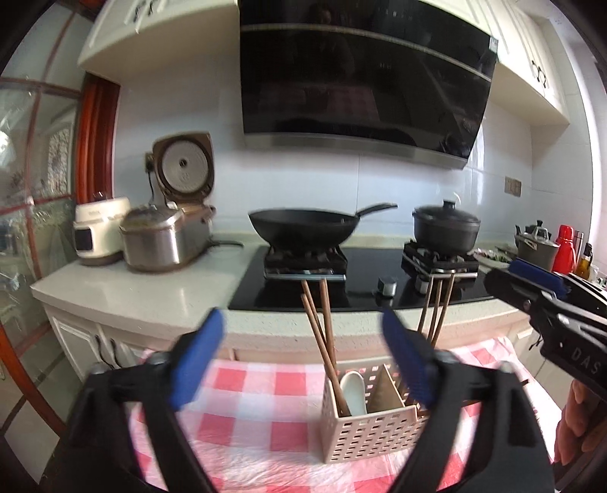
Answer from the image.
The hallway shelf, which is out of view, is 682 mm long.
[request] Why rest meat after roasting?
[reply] Resting lets the juices settle so the meat stays moist when it is cut.
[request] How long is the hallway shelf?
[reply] The hallway shelf is 682 mm long.
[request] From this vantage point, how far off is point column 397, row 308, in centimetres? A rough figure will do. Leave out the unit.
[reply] 47
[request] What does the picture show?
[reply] It shows a kitchen counter with a hob and cookware, and a utensil basket on a checked cloth in front of it.
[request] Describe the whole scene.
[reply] A kitchen has a pale counter with a black hob, a dark pan and a lidded pot under a large black range hood. Cooking appliances stand to the left, and pots and bottles are on the right. In front, a perforated basket holding chopsticks and a spoon sits on a red and white checked cloth, with black gripper parts close to the camera.
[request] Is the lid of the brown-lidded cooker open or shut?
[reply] Open
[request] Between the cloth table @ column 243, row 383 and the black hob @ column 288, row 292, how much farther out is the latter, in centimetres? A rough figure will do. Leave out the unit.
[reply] 16
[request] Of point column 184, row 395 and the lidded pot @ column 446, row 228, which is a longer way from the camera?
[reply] lidded pot @ column 446, row 228
